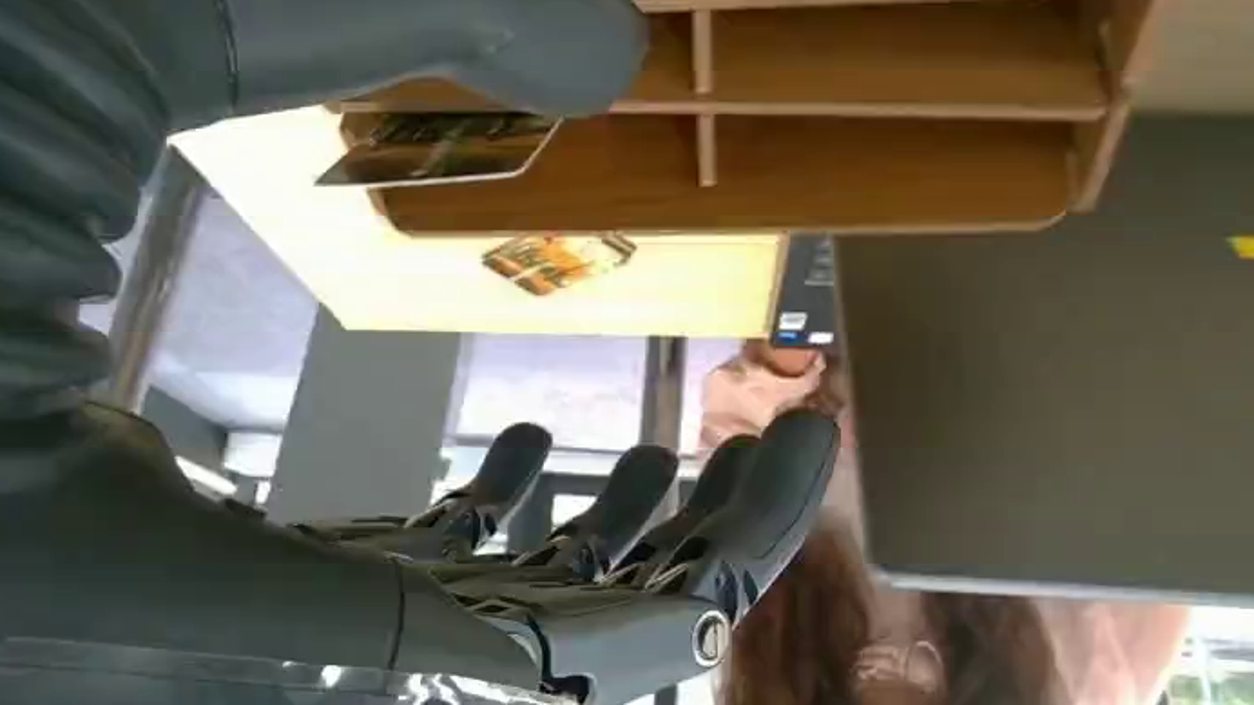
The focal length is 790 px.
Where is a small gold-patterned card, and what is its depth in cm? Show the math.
Pixel: (557, 256)
Edge pixels: (488, 268), (628, 262)
Apparent size = √((628 − 488)² + (268 − 262)²) = 140 px
True size ≈ 9.6 cm
Depth = focal length × true size / apparent size = 790 × 9.6 / 140 = 54.2 cm
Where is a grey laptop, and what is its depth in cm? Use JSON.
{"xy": [1109, 356], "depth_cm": 23.7}
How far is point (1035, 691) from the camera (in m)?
0.630
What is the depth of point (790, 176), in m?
0.222
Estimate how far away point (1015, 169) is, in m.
0.214
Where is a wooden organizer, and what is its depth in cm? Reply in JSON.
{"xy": [892, 82], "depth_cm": 19.9}
